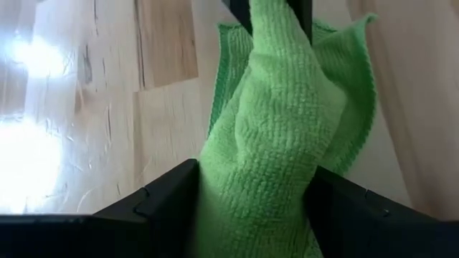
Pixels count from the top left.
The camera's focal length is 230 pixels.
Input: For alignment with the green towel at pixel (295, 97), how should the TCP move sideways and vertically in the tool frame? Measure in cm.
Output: 1.4 centimeters right, then 3.8 centimeters up
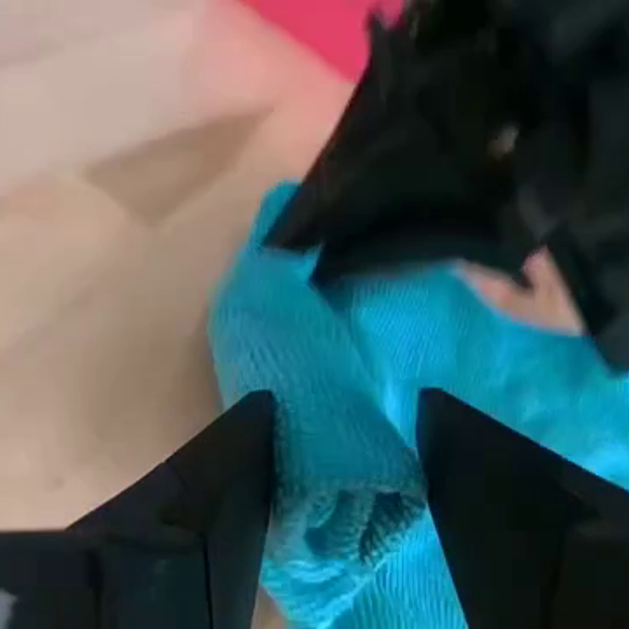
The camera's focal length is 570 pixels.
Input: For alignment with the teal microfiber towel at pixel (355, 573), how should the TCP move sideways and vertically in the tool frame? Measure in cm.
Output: 0.1 centimeters right, then 3.2 centimeters down
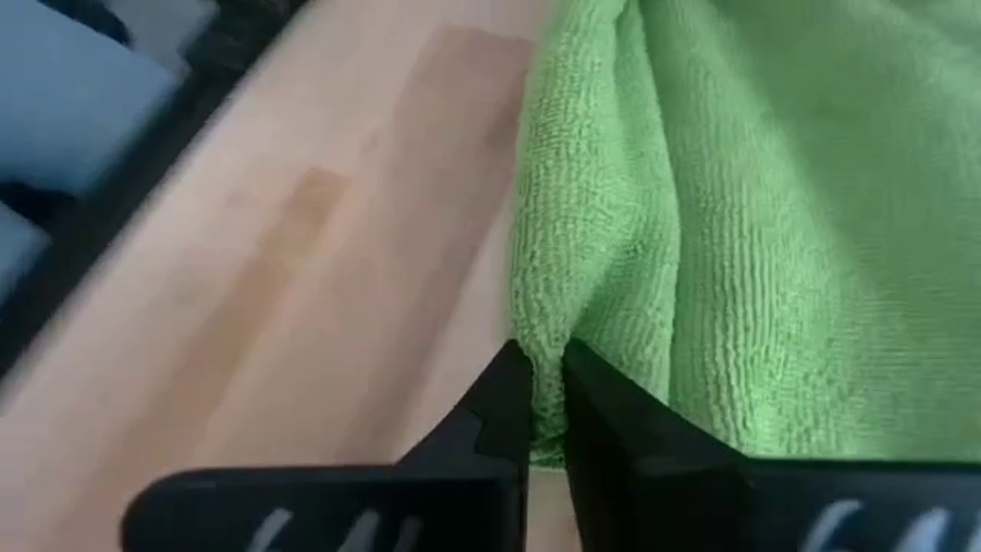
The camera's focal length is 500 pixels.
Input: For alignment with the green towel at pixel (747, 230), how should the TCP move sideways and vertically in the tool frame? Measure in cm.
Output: 4.6 centimeters right, then 2.5 centimeters up
